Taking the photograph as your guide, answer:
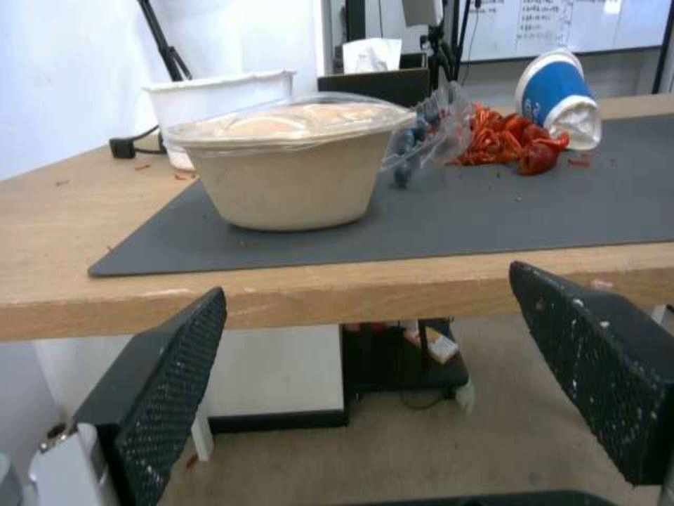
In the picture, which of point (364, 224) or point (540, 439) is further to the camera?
point (540, 439)

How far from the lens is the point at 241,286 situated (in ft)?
0.75

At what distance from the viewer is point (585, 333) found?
0.263ft

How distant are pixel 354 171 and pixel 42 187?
1.654 feet

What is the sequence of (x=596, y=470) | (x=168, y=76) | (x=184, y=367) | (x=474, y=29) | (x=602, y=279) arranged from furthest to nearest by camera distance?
(x=474, y=29)
(x=596, y=470)
(x=168, y=76)
(x=602, y=279)
(x=184, y=367)

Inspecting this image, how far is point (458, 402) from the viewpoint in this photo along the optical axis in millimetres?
1177

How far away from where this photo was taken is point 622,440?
0.07 metres

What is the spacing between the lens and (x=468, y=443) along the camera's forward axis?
105.3 cm

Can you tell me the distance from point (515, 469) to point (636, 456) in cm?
110.4

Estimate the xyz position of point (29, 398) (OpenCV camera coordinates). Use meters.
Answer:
(-0.891, 0.307, 0.978)

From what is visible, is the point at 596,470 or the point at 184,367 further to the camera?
the point at 596,470

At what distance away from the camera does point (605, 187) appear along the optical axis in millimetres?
322

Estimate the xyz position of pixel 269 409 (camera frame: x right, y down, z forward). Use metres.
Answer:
(-0.222, 0.381, 1.134)

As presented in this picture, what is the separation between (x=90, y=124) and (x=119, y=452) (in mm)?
991

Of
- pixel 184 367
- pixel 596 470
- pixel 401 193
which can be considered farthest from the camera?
pixel 596 470

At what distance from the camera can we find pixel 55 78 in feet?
2.63

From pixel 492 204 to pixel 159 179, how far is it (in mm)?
429

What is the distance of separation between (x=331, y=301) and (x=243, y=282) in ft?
0.20

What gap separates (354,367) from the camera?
121.9 cm

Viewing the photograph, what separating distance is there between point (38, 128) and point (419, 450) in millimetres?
1222

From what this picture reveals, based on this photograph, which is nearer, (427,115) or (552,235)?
(552,235)

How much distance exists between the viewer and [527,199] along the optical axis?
12.30 inches

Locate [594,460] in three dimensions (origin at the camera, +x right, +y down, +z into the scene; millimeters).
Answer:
(753, 447, 988)
